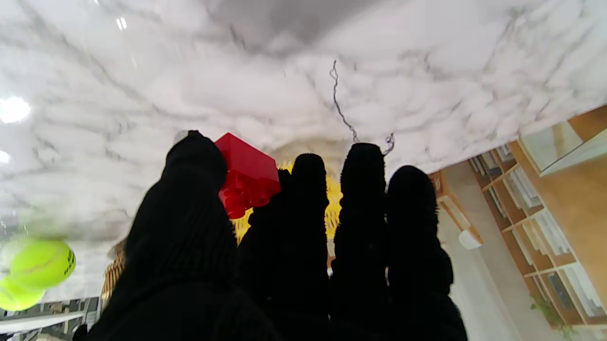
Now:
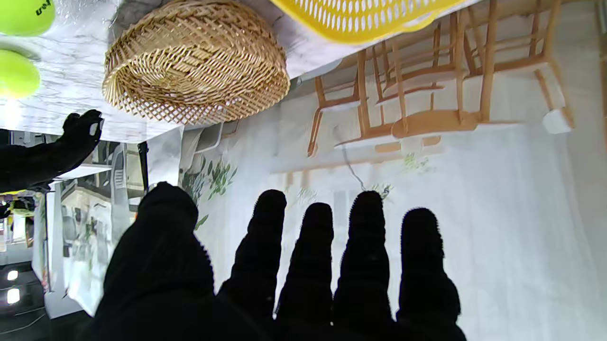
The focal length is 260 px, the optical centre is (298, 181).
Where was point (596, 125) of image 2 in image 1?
[499, 238]
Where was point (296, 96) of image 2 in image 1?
hidden
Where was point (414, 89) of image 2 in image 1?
hidden
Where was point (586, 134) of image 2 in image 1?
[494, 246]
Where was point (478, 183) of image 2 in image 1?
hidden
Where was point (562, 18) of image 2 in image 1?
hidden
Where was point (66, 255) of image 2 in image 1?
out of view
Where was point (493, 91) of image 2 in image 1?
hidden
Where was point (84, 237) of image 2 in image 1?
out of view
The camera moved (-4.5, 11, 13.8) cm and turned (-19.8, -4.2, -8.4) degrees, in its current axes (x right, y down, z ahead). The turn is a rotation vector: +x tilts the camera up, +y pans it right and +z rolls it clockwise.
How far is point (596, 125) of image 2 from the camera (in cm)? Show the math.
Same point in image 1: (499, 238)
Lens distortion: too large to triangulate
Estimated depth ≈ 50.6 cm
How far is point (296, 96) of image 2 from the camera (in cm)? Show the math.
Same point in image 1: hidden, so can't triangulate
Estimated depth ≈ 83.0 cm
